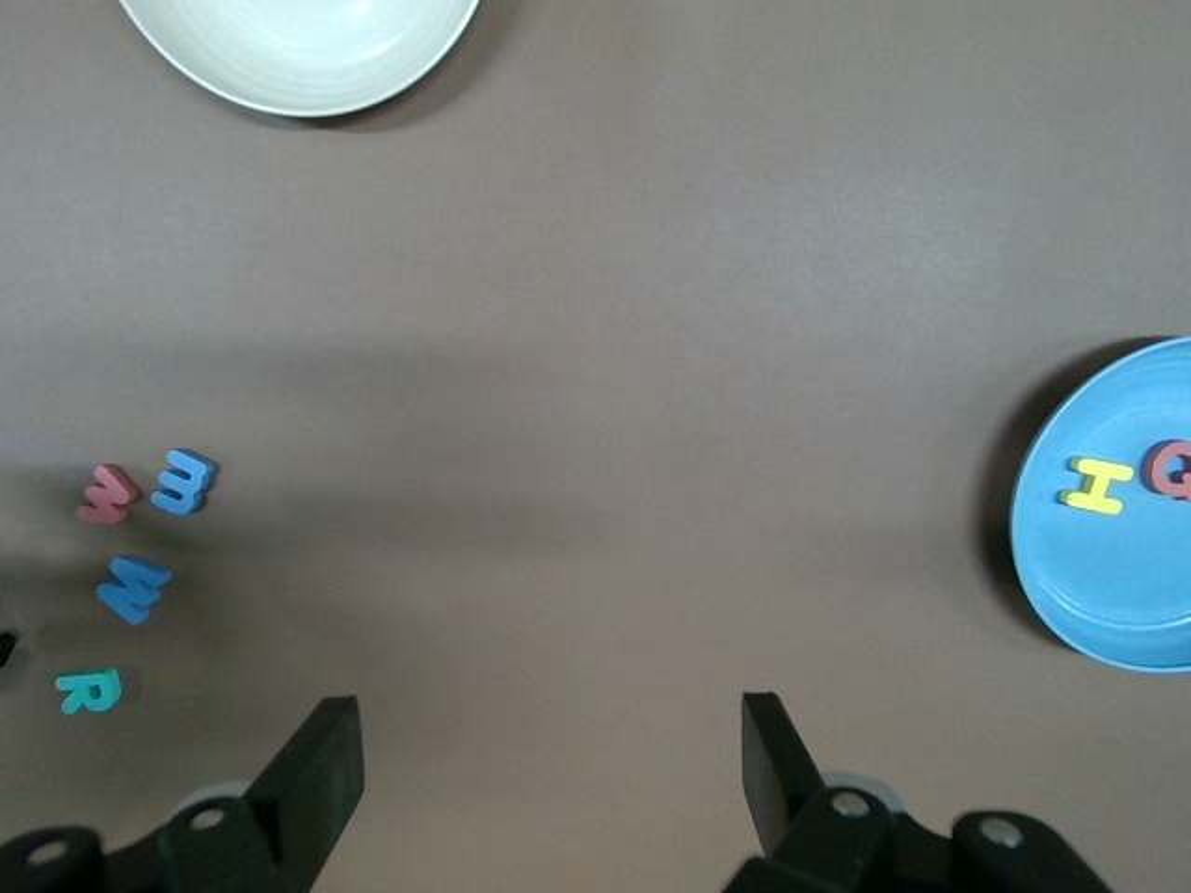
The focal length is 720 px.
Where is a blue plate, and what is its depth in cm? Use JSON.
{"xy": [1106, 577], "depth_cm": 42.6}
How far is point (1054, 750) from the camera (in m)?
0.458
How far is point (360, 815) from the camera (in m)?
0.467
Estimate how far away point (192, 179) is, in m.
0.392
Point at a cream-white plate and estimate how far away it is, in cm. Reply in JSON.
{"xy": [283, 56], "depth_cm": 37.4}
